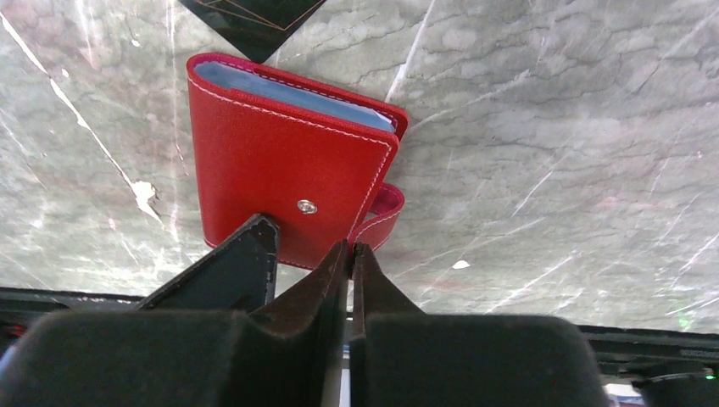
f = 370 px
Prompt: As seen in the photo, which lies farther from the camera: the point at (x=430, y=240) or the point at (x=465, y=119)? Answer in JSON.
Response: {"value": "point at (x=430, y=240)"}

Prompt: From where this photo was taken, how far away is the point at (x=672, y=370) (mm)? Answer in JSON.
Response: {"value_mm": 267}

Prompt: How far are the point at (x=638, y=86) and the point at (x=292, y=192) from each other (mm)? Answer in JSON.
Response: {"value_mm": 130}

